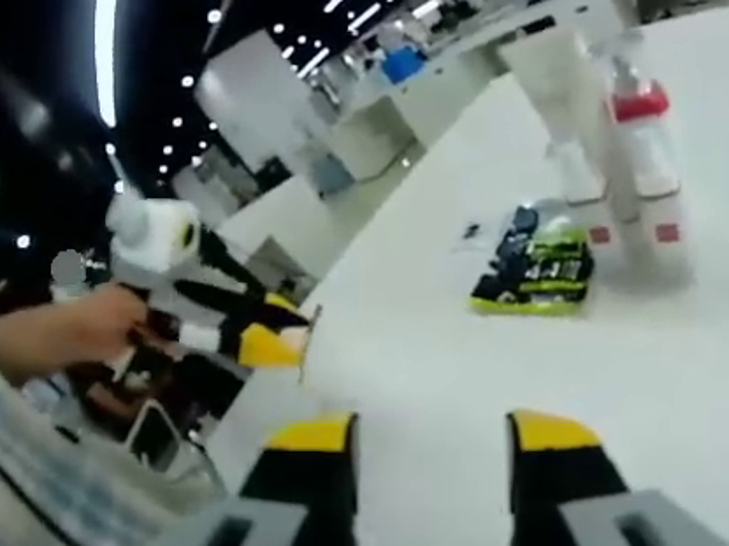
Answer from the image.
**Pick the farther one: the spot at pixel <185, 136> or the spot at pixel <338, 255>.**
The spot at pixel <185, 136>.

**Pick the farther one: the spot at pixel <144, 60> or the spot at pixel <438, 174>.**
The spot at pixel <144, 60>.

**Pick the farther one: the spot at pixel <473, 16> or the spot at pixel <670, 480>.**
The spot at pixel <473, 16>.

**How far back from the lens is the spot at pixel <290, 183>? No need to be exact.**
2.1 m.

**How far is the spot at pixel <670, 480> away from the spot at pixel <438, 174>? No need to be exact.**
0.6 m.

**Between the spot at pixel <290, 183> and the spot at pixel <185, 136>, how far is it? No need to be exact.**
3.5 m.

